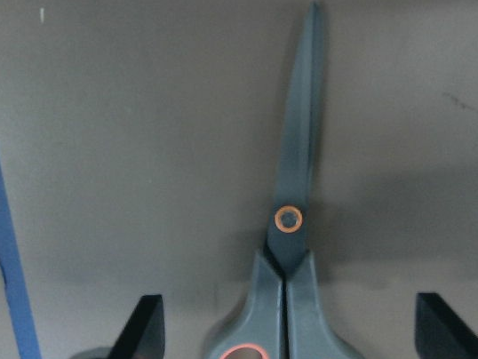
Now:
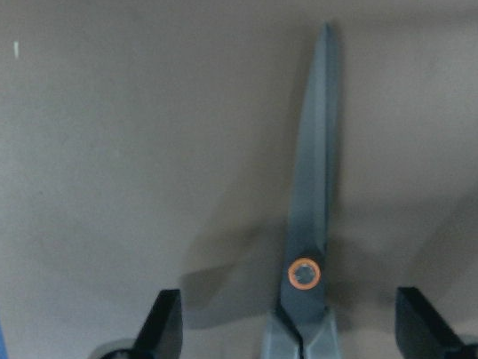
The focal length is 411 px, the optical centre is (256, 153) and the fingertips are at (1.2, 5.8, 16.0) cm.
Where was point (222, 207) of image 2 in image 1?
[218, 161]
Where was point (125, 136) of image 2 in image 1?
[136, 95]
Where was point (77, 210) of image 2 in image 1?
[91, 160]
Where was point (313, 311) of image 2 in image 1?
[295, 251]
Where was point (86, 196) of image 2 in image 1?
[100, 147]
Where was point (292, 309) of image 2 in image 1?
[277, 248]
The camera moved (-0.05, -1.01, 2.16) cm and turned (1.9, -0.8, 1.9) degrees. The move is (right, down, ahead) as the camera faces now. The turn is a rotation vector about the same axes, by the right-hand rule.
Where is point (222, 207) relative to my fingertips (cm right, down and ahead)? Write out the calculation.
In image 1: (218, 161)
Lens distortion: small
With the camera's turn undone = (218, 161) rotated by (-1.9, 0.8, -1.9) degrees = (224, 176)
Disparity in y = 176 - 207 = -31 px
Pixels from centre = 176 - 153 = 23 px
Depth = (focal length × move down - pixels from centre × move ahead) / disparity = (411 × (-1.01) - 23 × 2.16) / (-31) = (-415.11 - 49.68) / (-31) = -464.79 / (-31) = 15.0 cm
Right of the camera = (x - centre x) × depth / focal length = (222 - 256) × 15.0 / 411 = -1.2 cm
Down from the camera = (y - centre y) × depth / focal length = (207 - 153) × 15.0 / 411 = 2.0 cm
From the fingertips = (right, down, depth) - fingertips = (-1.2, 2.0, 15.0) - (1.2, 5.8, 16.0) = (-2.4, -3.8, -1.0) cm
Would closing now pinch that exact spot? no
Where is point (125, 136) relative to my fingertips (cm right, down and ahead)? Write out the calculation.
In image 1: (136, 95)
Lens distortion: small
With the camera's turn undone = (136, 95) rotated by (-1.9, 0.8, -1.9) degrees = (141, 113)
Disparity in y = 113 - 136 = -23 px
Pixels from centre = 113 - 153 = -40 px
Depth = (focal length × move down - pixels from centre × move ahead) / disparity = (411 × (-1.01) - (-40) × 2.16) / (-23) = (-415.11 - (-86.4)) / (-23) = -328.71 / (-23) = 14.3 cm
Right of the camera = (x - centre x) × depth / focal length = (125 - 256) × 14.3 / 411 = -4.6 cm
Down from the camera = (y - centre y) × depth / focal length = (136 - 153) × 14.3 / 411 = -0.6 cm
From the fingertips = (right, down, depth) - fingertips = (-4.6, -0.6, 14.3) - (1.2, 5.8, 16.0) = (-5.8, -6.4, -1.7) cm
Would closing now pinch that exact spot? no
